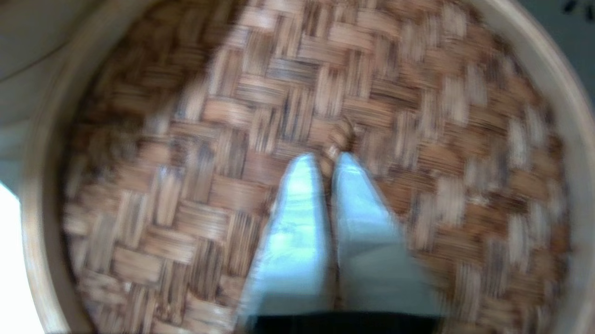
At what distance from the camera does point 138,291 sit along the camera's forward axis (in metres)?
0.124

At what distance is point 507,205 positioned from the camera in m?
0.136

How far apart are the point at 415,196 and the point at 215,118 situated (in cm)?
9.5

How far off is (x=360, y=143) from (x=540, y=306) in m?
0.105

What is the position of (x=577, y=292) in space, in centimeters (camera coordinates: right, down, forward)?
(12.0, 5.4, 12.9)

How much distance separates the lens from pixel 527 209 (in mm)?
137

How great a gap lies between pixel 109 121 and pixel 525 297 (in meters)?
0.202

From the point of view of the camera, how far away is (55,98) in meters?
0.135

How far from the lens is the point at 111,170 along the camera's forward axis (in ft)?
0.439

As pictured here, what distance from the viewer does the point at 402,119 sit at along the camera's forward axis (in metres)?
0.139

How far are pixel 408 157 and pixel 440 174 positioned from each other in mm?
16

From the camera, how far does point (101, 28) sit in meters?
0.141

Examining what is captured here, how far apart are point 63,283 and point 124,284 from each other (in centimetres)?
2.4

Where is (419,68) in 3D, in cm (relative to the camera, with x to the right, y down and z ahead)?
(5.9, -4.9, 14.7)

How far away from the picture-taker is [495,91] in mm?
151

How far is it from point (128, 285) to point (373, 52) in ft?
0.503

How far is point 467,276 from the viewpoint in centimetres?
12.7

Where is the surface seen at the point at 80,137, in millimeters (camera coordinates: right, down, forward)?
(-102, -14, 138)
